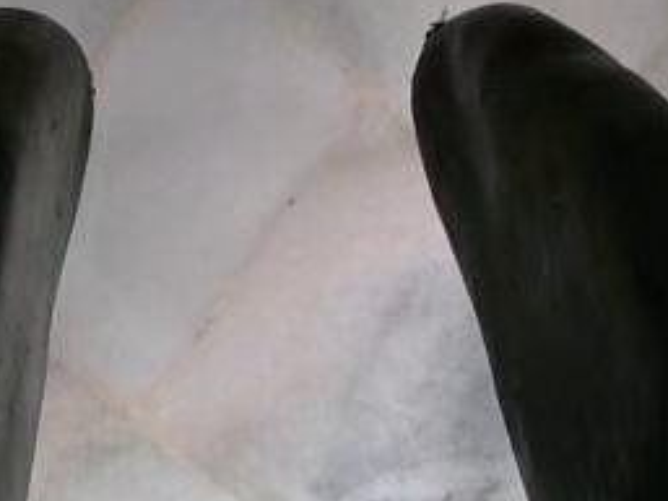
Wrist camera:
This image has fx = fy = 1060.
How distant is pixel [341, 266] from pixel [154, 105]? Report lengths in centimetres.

Somewhere around 15.0 cm.

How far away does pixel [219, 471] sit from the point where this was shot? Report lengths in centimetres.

Close to 63.9 cm.

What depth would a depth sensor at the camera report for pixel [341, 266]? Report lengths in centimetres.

It's 64.3 cm away.

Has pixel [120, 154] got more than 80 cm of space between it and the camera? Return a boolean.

false

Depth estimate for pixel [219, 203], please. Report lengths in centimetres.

Close to 62.3 cm.

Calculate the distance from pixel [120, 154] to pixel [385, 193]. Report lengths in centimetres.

The distance is about 16.3 cm.

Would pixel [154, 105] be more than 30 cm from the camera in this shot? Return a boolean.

true

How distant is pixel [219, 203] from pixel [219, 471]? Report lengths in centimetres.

About 16.2 cm apart.

